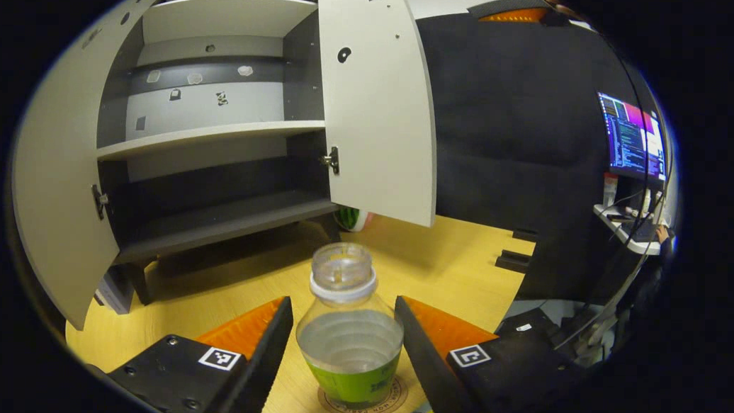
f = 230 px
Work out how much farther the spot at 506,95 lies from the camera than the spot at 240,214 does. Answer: 63.1 centimeters
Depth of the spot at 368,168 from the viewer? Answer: 38.2 centimeters
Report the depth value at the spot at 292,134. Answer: 55.1 centimeters
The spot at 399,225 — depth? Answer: 65.8 centimeters
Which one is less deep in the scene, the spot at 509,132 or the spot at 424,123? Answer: the spot at 424,123
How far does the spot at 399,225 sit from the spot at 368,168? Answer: 32.2 centimeters
